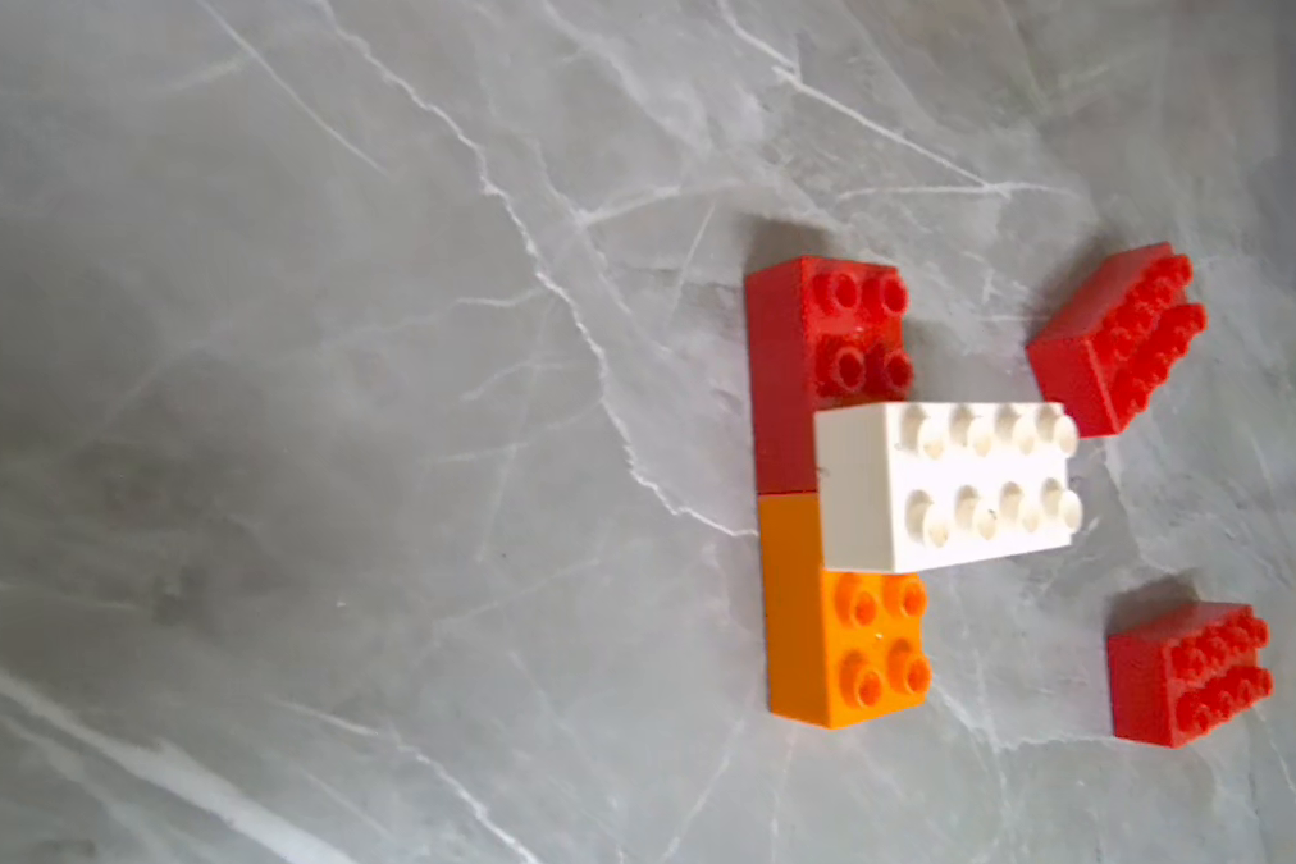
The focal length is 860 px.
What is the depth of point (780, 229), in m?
0.209
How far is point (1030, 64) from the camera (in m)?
0.273
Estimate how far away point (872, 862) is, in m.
0.218
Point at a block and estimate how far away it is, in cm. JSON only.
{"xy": [826, 352], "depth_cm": 18.6}
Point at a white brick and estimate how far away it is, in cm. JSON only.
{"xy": [945, 480], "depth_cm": 17.7}
